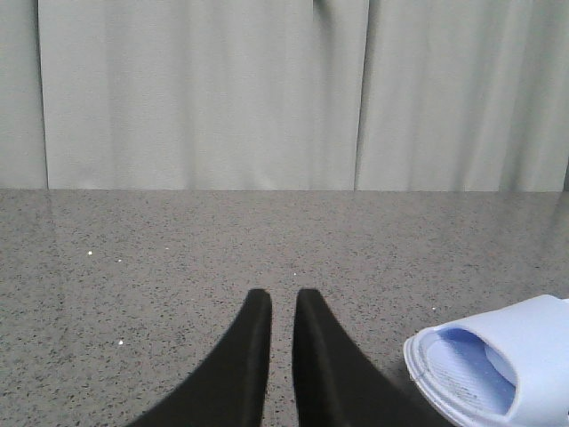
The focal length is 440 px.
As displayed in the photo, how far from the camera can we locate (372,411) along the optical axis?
6.6 cm

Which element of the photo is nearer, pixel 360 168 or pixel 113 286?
pixel 113 286

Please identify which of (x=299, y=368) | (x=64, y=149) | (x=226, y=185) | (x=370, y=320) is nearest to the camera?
(x=299, y=368)

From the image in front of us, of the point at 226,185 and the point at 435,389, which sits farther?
the point at 226,185

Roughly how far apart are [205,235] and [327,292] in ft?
0.533

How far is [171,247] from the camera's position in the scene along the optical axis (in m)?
0.456

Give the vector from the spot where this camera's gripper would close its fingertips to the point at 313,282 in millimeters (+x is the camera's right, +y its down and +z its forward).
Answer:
(27, 48, 296)

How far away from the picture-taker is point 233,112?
630 millimetres

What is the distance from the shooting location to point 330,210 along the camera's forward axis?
1.954 ft

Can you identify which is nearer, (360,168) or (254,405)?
(254,405)

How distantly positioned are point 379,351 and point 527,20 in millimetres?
575

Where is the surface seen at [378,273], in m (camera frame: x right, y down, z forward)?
(0.093, 0.078, 0.439)

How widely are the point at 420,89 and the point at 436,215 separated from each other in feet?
0.650

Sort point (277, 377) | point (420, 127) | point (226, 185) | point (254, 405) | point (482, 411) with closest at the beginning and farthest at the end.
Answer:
1. point (254, 405)
2. point (482, 411)
3. point (277, 377)
4. point (226, 185)
5. point (420, 127)

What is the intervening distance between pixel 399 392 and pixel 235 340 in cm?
3.2

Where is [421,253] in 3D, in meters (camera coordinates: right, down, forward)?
(0.153, 0.064, 0.493)

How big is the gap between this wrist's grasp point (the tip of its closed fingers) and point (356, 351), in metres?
0.035

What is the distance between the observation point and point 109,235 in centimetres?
47.2

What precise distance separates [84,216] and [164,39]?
243 mm

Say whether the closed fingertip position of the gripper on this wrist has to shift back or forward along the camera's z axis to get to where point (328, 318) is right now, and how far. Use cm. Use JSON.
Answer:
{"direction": "back", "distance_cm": 2.1}

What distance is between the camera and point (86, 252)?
43.5 cm

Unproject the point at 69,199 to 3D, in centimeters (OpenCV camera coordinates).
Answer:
(-27.2, 0.5, 55.8)

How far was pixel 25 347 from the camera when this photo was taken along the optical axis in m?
0.303

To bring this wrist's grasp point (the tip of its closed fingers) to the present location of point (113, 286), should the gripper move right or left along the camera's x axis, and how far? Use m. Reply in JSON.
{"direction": "left", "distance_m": 0.148}

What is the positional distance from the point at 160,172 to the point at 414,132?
39.5 centimetres

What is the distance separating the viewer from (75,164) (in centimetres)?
58.3

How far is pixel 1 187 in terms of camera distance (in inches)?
22.62
